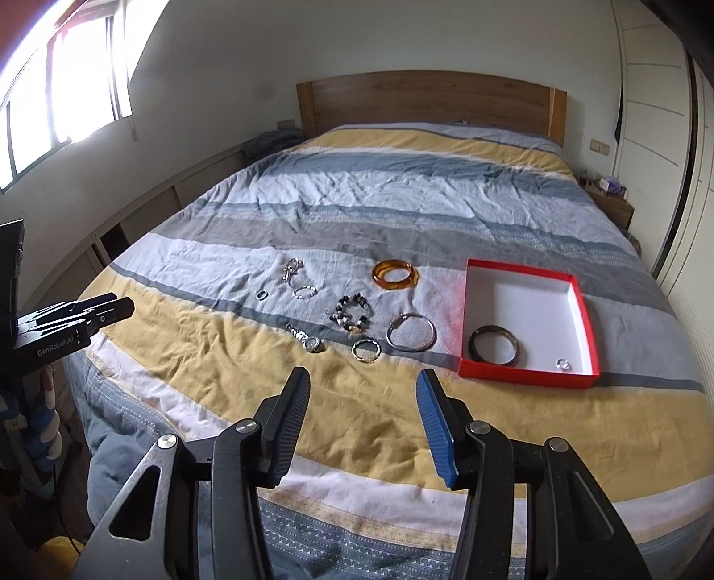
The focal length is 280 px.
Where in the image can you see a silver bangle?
(400, 322)

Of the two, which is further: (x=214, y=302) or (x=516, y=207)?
(x=516, y=207)

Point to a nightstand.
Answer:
(612, 205)

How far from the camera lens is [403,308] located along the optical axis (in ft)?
1.412

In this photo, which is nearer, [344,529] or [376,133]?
[344,529]

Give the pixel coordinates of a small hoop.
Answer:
(355,350)

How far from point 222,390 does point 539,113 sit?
203.1cm

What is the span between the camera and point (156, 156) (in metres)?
1.128

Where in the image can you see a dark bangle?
[496,329]

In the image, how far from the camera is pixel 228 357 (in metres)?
0.376

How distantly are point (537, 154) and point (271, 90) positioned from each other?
1940 millimetres

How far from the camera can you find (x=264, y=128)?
6.091 feet

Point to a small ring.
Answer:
[563,365]

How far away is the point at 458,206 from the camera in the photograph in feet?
2.282

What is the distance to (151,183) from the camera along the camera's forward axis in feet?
3.838

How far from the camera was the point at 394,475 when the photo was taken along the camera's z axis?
0.828 ft

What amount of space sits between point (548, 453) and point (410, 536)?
212 millimetres

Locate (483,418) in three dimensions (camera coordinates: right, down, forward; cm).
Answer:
(13.6, 12.9, 27.1)

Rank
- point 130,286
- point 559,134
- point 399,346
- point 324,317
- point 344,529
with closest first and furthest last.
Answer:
point 344,529 < point 399,346 < point 324,317 < point 130,286 < point 559,134

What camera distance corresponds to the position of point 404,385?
0.328 meters

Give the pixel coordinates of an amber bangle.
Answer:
(378, 273)

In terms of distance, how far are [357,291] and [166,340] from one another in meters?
0.370

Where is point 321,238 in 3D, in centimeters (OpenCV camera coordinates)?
(-9.5, -15.0, 60.9)
